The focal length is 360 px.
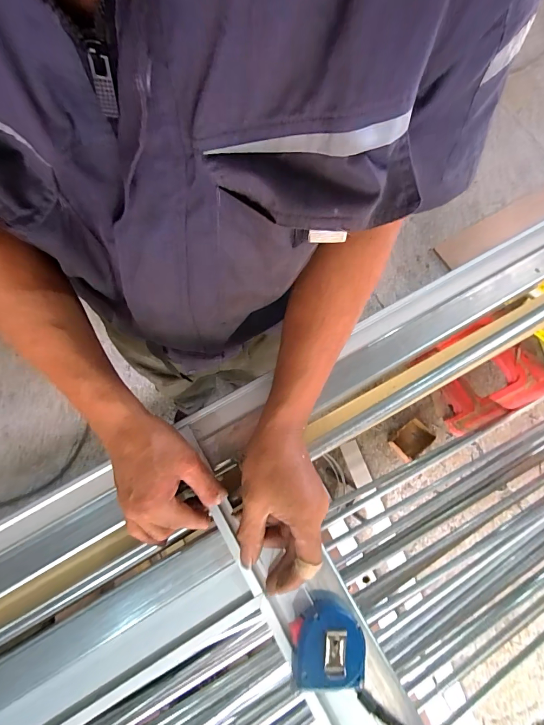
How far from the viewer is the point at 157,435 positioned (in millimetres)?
337

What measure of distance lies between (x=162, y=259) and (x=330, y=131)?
0.154 meters

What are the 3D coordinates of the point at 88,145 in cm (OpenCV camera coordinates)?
(-11.2, -13.2, 22.6)

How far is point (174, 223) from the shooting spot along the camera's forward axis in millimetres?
267

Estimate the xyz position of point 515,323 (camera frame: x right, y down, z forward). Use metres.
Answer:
(0.324, -0.051, 0.483)

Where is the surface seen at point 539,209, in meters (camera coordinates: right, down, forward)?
(1.327, -0.752, 1.810)

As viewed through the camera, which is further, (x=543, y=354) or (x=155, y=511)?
(x=543, y=354)

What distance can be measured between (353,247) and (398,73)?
162 mm

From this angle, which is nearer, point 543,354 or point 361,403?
point 361,403

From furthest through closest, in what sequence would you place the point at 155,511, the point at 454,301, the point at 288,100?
1. the point at 454,301
2. the point at 155,511
3. the point at 288,100

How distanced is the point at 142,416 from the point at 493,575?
1092 millimetres

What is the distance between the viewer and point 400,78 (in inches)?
7.40

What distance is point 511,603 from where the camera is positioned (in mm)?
928

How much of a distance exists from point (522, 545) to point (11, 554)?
3.912 ft

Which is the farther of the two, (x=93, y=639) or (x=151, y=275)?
(x=93, y=639)

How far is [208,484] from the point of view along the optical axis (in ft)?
1.135

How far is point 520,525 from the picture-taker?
0.964 m

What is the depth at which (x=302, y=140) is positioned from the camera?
216 mm

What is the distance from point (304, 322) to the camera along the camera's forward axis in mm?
361

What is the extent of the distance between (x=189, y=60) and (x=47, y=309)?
240 millimetres

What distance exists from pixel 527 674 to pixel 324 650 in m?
1.384

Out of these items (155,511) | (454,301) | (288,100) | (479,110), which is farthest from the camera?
(454,301)

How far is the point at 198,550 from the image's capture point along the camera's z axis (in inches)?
14.57
